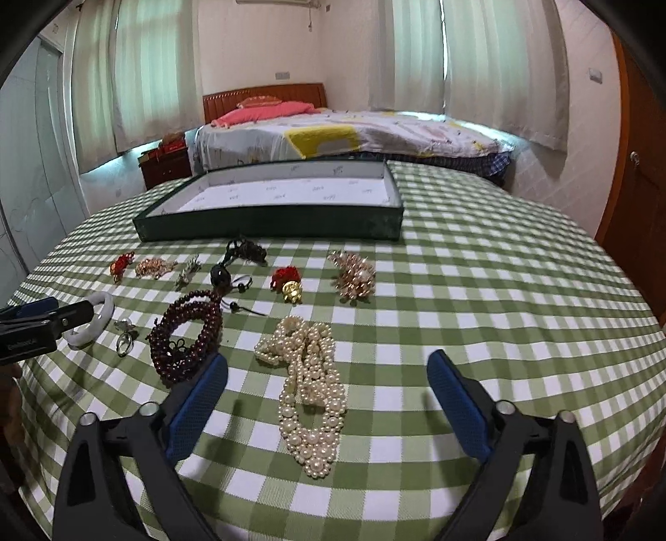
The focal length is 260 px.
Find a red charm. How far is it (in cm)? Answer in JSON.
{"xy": [285, 275], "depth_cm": 19.0}
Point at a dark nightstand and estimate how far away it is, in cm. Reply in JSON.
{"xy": [172, 166], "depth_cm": 172.5}
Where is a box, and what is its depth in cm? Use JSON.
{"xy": [269, 209], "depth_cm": 23.1}
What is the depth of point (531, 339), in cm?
13.5
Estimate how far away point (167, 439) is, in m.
0.057
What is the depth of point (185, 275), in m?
0.204
